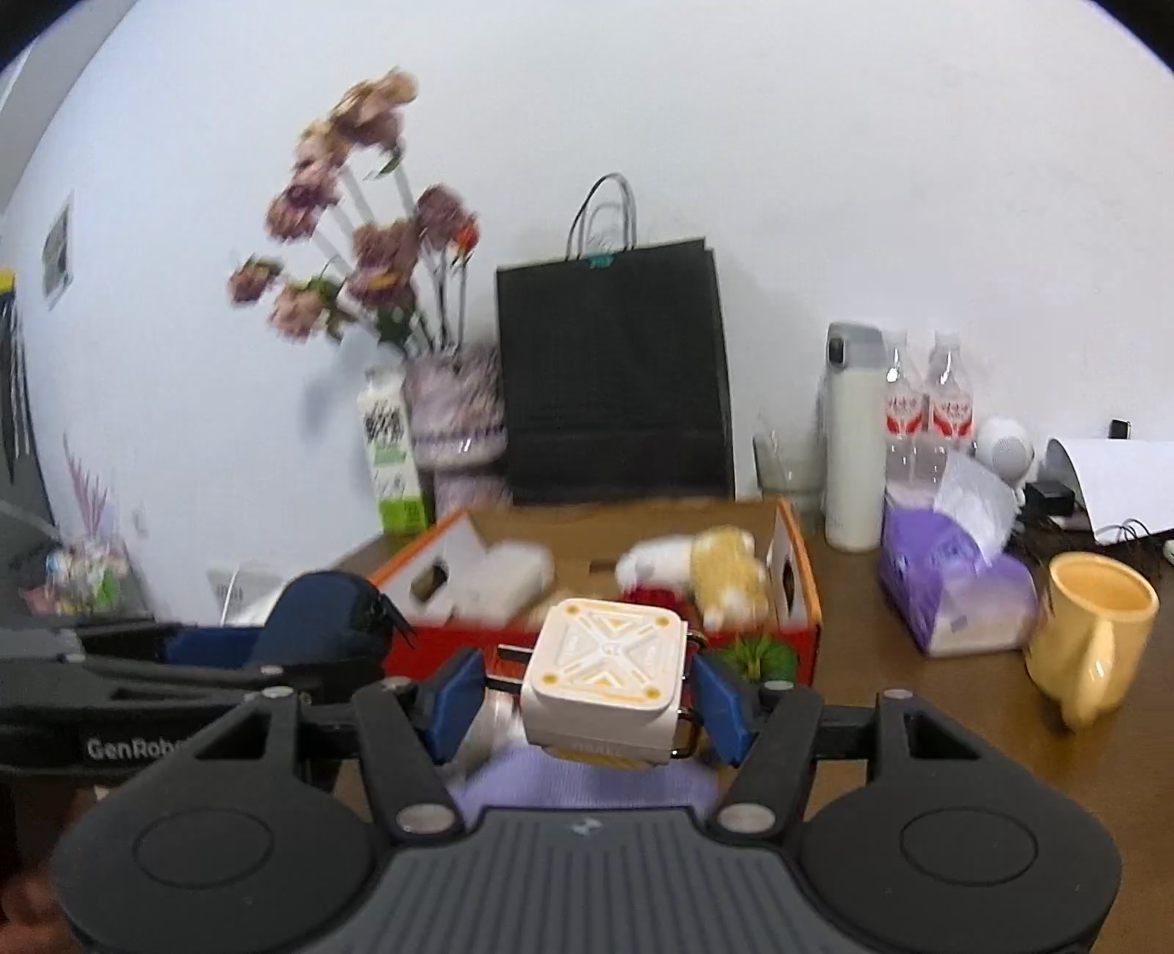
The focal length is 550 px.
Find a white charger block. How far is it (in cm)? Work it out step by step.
Pixel: (601, 687)
Edge pixels: (528, 666), (681, 689)
Span in the image = √((681 - 528)² + (689 - 666)²) = 155 px
Real span ≈ 3.9 cm
Distance from the camera = focal length · real span / span in the image = 550 · 3.9 / 155 = 13.8 cm
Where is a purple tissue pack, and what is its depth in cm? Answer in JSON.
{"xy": [960, 604], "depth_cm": 32.1}
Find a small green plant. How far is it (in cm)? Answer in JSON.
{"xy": [764, 657], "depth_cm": 30.0}
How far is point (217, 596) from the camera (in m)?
1.185
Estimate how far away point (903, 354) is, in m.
0.532
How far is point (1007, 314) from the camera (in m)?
0.480
